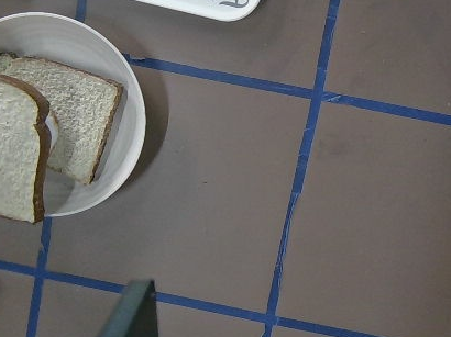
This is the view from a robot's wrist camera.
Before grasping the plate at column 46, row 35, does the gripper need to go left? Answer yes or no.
Yes.
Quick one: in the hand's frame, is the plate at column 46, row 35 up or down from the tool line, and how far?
9.4 centimeters up.
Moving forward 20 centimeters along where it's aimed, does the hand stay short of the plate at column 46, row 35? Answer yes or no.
Yes.
